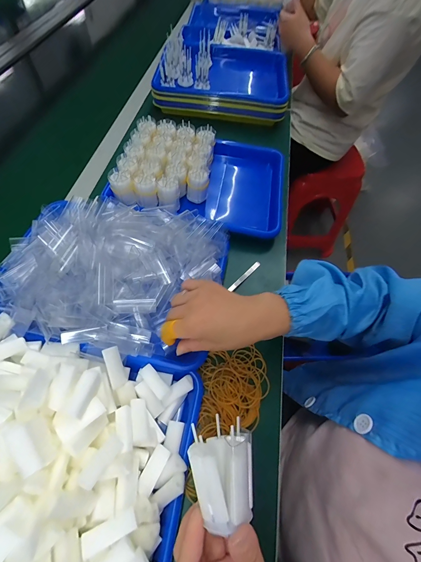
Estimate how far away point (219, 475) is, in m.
0.20
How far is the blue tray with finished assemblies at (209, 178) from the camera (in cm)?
53.8
